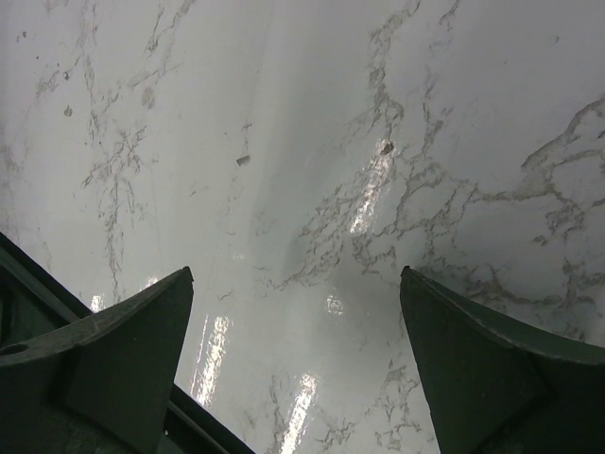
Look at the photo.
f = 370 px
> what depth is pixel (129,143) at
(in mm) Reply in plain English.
238 millimeters from the camera.
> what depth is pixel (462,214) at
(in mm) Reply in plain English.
139 millimeters from the camera.
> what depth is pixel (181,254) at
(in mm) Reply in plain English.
223 millimeters from the camera.
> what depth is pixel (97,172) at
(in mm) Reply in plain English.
261 millimeters from the camera.
